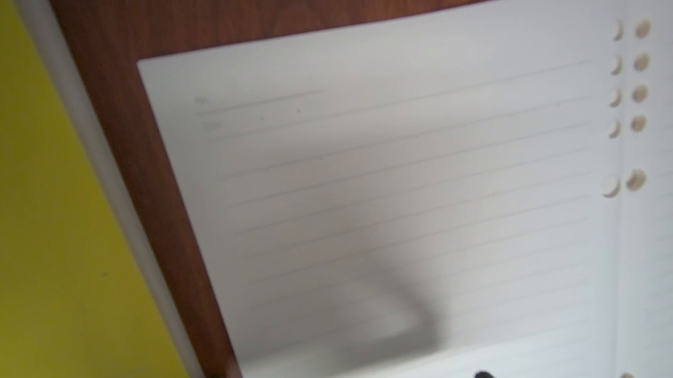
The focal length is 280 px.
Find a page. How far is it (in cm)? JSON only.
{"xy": [392, 158], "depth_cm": 9.3}
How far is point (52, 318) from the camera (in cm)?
8.6
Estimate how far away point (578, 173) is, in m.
0.10
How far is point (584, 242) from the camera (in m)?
0.11
